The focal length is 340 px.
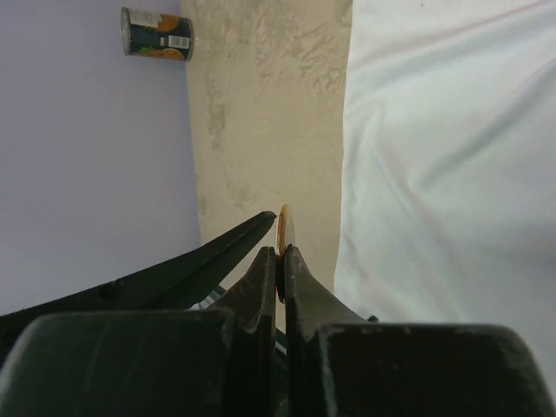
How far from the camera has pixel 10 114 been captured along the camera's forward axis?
55.6 centimetres

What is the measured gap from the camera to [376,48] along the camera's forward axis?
10.03 inches

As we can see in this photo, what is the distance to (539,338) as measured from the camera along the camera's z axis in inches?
7.33

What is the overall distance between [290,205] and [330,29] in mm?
183

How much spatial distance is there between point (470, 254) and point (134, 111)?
0.632 m

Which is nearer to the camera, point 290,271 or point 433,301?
point 290,271

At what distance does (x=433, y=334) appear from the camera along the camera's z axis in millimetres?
33

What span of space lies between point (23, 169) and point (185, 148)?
27.8cm

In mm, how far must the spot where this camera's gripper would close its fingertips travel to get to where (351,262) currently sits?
175

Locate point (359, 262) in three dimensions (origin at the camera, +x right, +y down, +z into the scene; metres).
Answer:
(0.065, 0.043, 0.301)

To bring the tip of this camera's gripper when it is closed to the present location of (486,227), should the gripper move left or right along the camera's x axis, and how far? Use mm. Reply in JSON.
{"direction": "right", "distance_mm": 123}

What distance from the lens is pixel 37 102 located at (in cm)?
57.2

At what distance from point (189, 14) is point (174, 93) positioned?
14.6cm

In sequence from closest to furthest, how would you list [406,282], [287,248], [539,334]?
[287,248]
[539,334]
[406,282]

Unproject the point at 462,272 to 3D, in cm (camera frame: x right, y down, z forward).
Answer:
(11.5, 3.8, 22.1)

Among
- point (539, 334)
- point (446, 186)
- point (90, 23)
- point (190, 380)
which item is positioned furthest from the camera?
point (90, 23)

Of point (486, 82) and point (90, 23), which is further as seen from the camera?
point (90, 23)

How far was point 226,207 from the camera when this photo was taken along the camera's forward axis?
0.568 m

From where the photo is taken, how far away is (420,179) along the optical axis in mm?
240

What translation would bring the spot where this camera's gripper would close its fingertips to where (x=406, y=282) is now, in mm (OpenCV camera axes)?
(94, 35, 110)

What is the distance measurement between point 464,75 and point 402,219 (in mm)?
104

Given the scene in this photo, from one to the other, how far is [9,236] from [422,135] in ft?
2.169

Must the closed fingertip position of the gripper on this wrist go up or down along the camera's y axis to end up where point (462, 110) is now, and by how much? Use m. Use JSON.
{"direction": "up", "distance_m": 0.081}

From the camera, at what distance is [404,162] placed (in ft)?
0.816

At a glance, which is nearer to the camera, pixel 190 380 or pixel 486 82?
pixel 190 380

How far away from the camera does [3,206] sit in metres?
0.563

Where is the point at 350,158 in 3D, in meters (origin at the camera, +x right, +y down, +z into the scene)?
(0.057, -0.048, 0.295)
